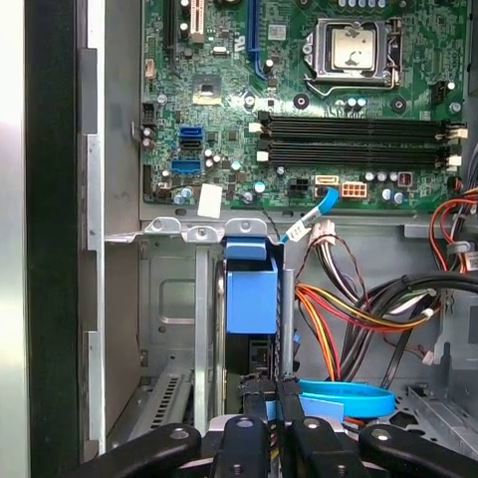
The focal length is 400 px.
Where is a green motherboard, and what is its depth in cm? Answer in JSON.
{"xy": [278, 102], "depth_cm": 30.1}
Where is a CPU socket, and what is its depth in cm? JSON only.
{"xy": [349, 54], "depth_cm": 29.5}
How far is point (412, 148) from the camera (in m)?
0.300
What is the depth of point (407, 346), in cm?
32.7
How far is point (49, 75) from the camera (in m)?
0.144
